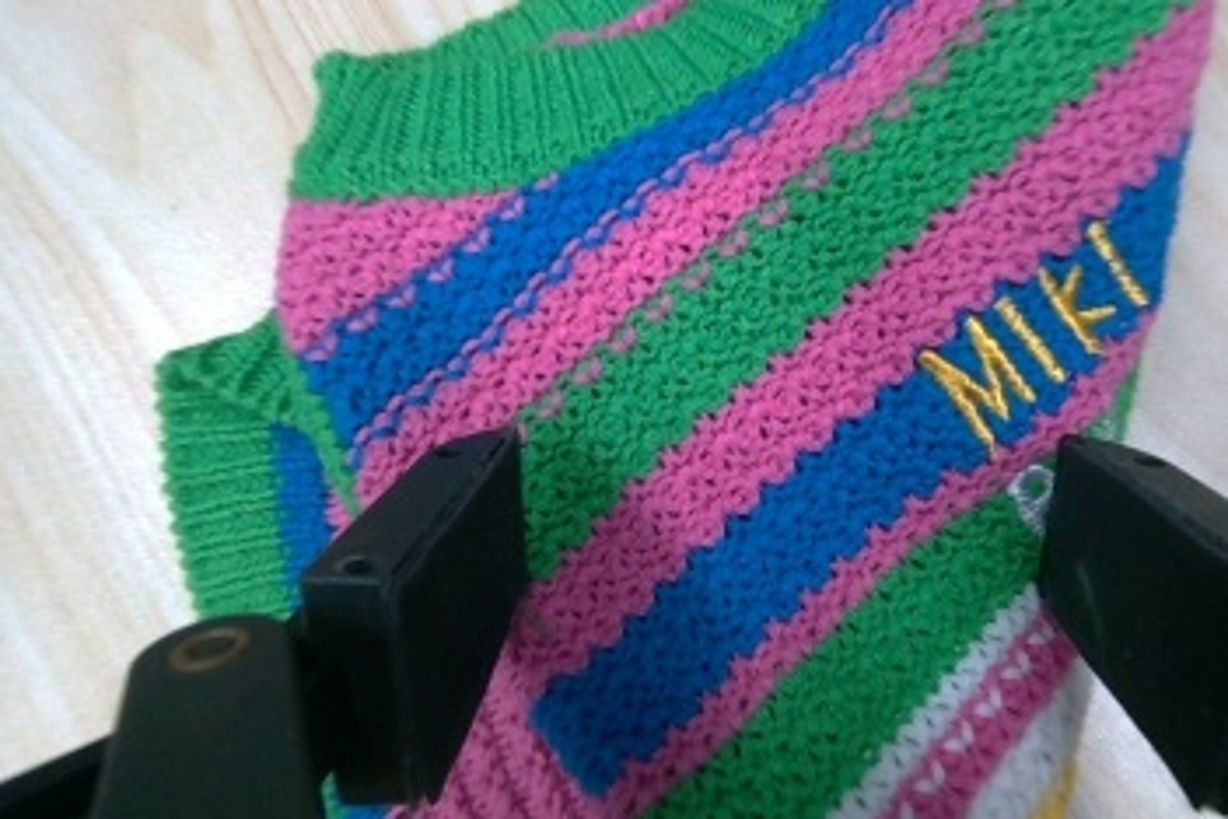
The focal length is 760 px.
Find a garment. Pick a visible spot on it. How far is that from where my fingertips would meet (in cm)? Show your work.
Where the fingertips would meet: at (769, 464), depth ≈ 11.2 cm
Garment: at (743, 239), depth ≈ 9.1 cm
Forward = object depth − fingertip depth = 9.1 − 11.2 = -2.1 cm
Right of the fingertips ≈ -0.5 cm
Down from the fingertips ≈ -2.8 cm
Distance = √(forward² + right² + down²) = √((-2.1)² + (-0.5)² + (-2.8)²) = 3.5 cm
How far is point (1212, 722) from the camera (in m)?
0.064
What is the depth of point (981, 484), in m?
0.088
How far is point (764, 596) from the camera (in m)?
0.087
